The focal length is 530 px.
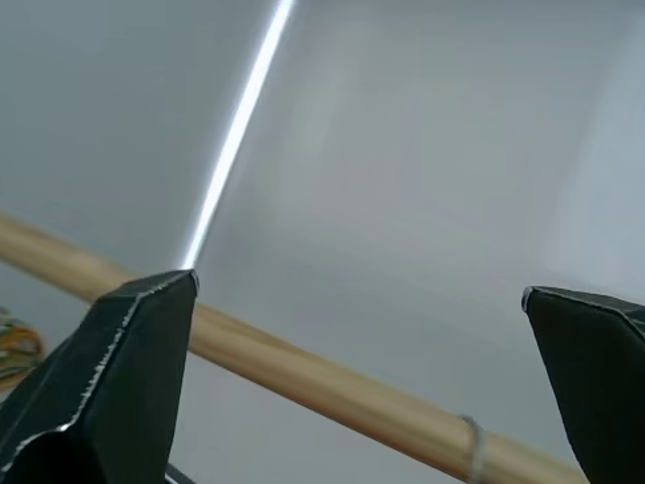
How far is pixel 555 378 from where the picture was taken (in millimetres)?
92

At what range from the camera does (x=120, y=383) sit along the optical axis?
64 mm

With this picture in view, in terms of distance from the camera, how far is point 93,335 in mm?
68

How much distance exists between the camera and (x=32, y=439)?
56 mm

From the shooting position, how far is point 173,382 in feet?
0.28

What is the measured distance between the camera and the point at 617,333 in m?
0.07

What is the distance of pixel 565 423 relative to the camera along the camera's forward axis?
0.09 metres

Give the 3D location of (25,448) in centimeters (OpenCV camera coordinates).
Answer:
(-3.2, 2.2, 5.5)

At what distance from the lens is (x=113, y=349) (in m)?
0.07

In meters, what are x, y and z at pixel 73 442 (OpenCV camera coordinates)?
(-0.027, 0.022, 0.057)

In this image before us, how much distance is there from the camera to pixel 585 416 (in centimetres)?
8.1

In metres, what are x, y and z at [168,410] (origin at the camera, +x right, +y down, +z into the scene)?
(-0.024, 0.026, 0.082)
